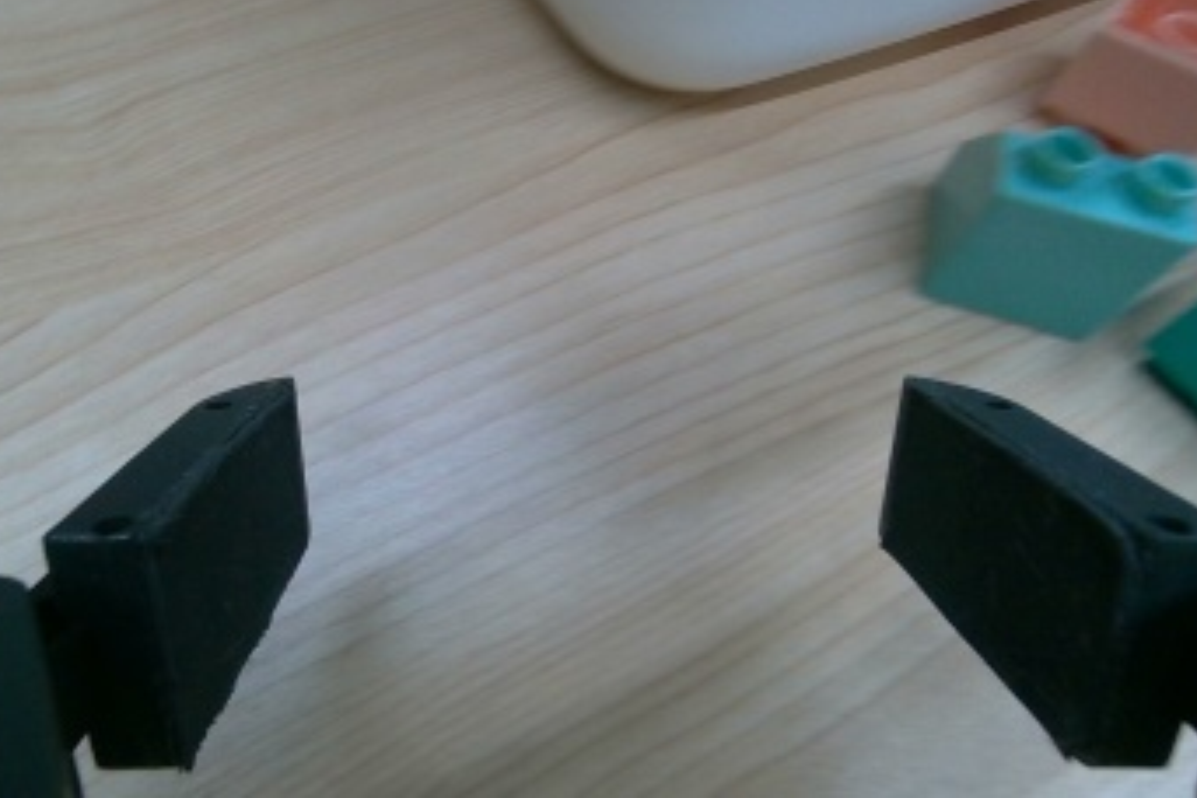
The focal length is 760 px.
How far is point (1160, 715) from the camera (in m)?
0.057
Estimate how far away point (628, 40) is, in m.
0.155
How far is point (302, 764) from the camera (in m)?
0.104
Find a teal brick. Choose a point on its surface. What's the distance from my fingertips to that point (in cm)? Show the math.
Where the fingertips would meet: pixel (587, 429), depth ≈ 11.4 cm
Teal brick: pixel (1065, 222), depth ≈ 12.4 cm
Ahead = object depth - fingertip depth = 12.4 - 11.4 = 1.0 cm
Right of the fingertips ≈ 8.0 cm
Down from the fingertips ≈ -3.3 cm
Distance = √(ahead² + right² + down²) = √(1.0² + 8.0² + (-3.3)²) = 8.7 cm
